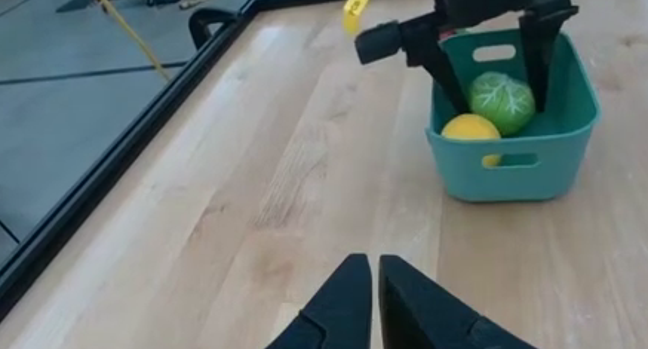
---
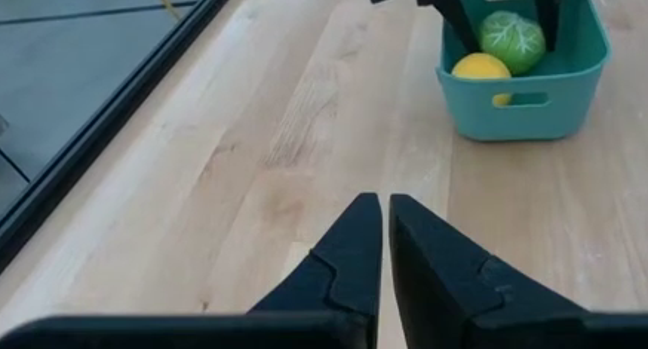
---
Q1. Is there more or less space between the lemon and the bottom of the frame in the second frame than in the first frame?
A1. More

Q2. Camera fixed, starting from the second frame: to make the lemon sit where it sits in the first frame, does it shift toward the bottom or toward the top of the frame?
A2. Toward the bottom

